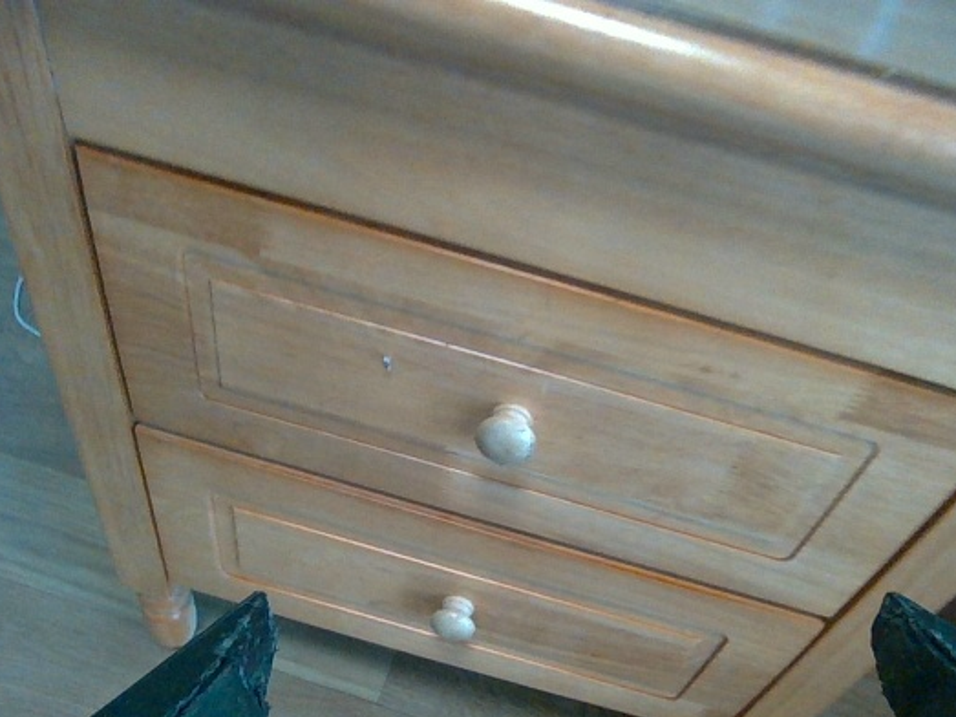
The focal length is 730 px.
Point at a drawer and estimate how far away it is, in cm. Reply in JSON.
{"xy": [357, 562], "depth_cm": 41.6}
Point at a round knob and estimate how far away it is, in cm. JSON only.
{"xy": [507, 439], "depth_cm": 30.3}
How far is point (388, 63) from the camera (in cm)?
22.1
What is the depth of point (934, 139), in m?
0.199
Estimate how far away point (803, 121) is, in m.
0.201
